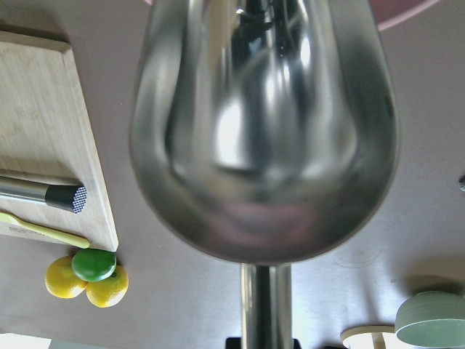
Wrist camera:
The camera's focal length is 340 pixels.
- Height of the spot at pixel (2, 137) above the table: 1.7 centimetres
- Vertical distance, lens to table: 25.0 centimetres
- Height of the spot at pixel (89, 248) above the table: 1.6 centimetres
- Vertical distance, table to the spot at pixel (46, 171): 1.7 centimetres
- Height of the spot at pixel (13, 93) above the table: 1.7 centimetres
